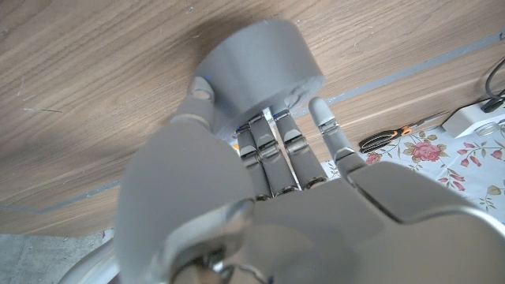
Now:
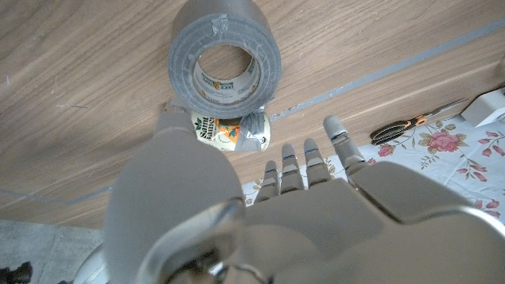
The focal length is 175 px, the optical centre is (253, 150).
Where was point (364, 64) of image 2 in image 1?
[357, 76]
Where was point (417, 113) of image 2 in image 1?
[403, 123]
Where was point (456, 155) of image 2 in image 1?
[437, 165]
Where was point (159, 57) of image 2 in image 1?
[145, 61]
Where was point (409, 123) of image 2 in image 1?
[395, 133]
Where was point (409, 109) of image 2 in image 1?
[396, 120]
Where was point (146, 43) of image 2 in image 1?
[130, 46]
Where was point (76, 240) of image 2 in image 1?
[48, 250]
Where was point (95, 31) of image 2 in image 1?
[70, 30]
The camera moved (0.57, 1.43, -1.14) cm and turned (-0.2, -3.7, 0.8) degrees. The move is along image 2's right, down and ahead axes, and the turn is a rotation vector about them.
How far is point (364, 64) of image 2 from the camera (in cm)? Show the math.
Same point in image 1: (357, 76)
Lens distortion: small, but non-square pixels can throw off triangulation
Depth by eye ≈ 29.4 cm
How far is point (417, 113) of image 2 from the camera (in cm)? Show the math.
Same point in image 1: (403, 123)
Lens distortion: small
Without the rotation = (403, 123) rotated by (0.2, 3.7, -0.8) degrees = (423, 118)
Shift in x = 423 - 417 = 6 px, too small to triangulate
Depth by eye ≈ 43.1 cm
